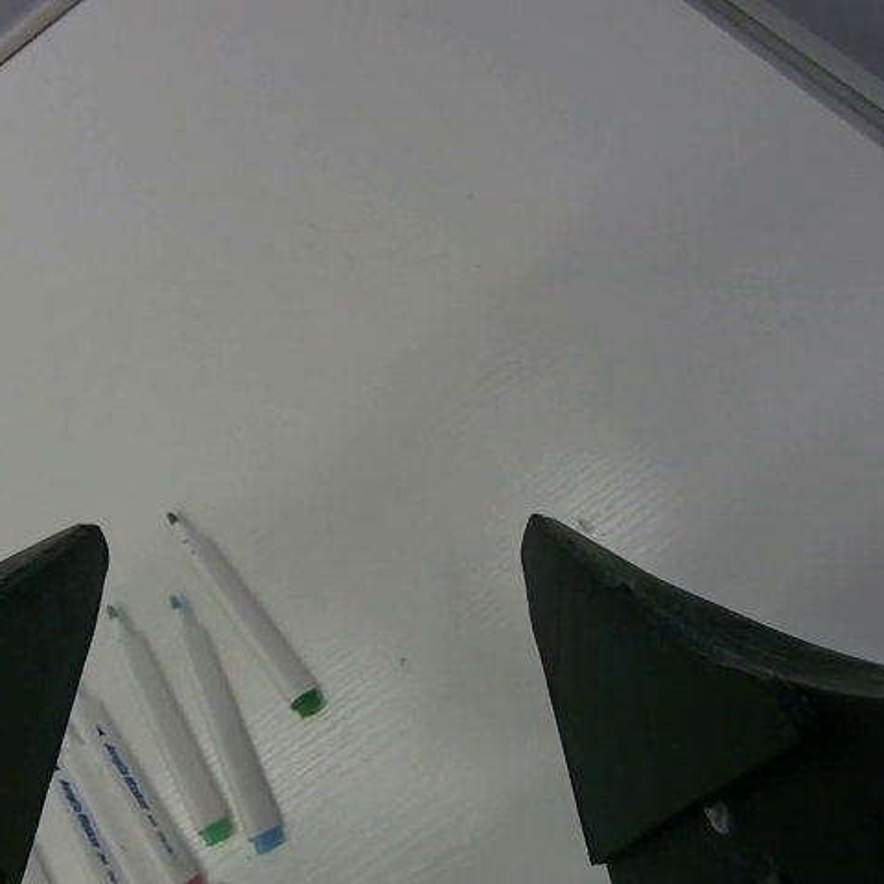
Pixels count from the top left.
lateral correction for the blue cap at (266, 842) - Left
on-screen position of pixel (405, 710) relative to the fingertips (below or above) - Below
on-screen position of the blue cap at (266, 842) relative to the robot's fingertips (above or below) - Below
